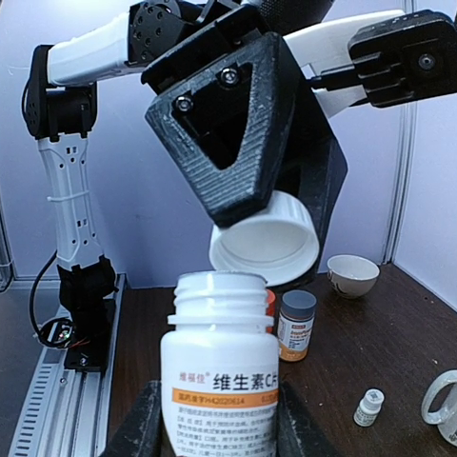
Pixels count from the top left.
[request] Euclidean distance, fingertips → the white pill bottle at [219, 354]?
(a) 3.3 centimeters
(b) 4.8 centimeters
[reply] a
